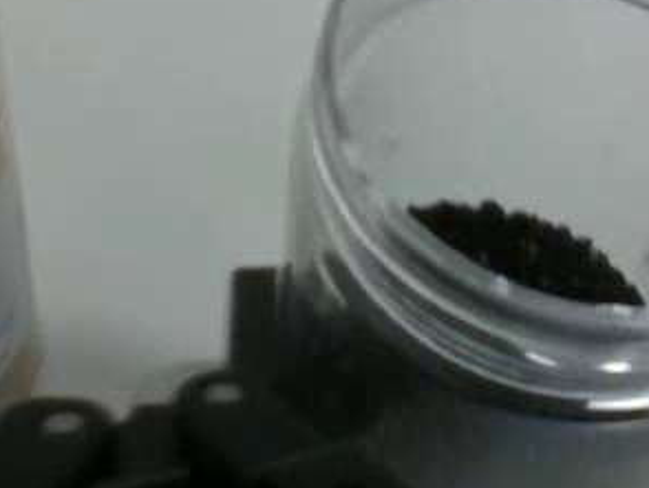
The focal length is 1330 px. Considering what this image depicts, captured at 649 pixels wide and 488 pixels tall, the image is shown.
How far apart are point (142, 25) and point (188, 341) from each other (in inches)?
3.92

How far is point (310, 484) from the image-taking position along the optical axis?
0.386 feet

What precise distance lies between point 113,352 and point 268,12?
11.5 cm

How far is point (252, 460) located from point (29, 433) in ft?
0.080

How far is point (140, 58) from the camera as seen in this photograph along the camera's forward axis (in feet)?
1.191

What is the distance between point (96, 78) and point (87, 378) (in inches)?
3.51

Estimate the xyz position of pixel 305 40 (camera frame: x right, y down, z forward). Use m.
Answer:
(-0.005, -0.057, 0.372)

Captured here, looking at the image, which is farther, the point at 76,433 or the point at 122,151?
the point at 122,151

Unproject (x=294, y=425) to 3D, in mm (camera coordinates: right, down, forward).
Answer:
(-3, 18, 136)

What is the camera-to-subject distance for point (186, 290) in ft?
1.073

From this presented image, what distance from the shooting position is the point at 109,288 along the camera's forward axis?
32.5cm

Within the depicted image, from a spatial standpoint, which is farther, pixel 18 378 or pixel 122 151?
pixel 122 151

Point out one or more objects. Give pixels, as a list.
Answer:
- jar [575, 155]

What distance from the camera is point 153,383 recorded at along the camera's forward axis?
313 millimetres

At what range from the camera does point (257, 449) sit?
13.1 centimetres

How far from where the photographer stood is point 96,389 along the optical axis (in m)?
0.311

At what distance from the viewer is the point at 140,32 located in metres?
0.368
